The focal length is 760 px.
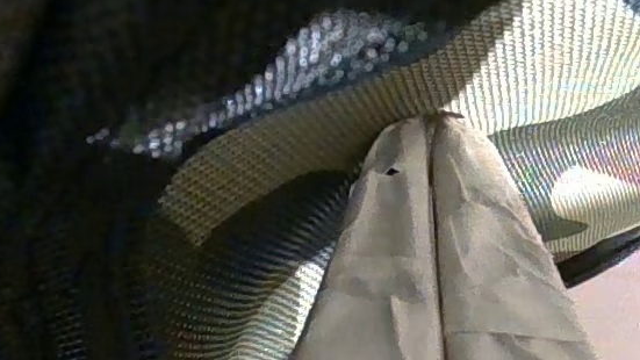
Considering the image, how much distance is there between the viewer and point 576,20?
5.24 inches

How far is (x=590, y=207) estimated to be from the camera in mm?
221

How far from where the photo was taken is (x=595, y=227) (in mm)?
231

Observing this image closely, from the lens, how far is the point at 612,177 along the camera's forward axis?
0.210 meters
